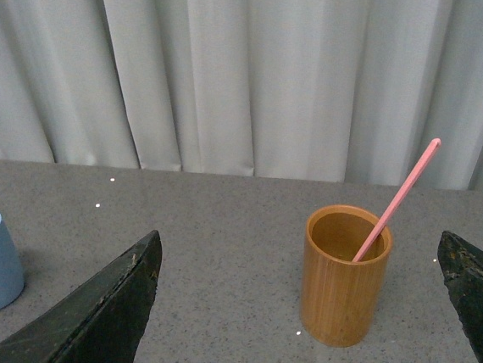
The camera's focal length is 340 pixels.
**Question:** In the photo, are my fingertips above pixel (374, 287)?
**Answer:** Yes.

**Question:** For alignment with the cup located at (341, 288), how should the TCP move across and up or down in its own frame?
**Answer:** 6.2 cm right, 18.5 cm down.

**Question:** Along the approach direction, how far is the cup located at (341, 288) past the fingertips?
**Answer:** 13.5 cm.

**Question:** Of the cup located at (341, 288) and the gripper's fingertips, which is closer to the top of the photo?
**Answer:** The gripper's fingertips.

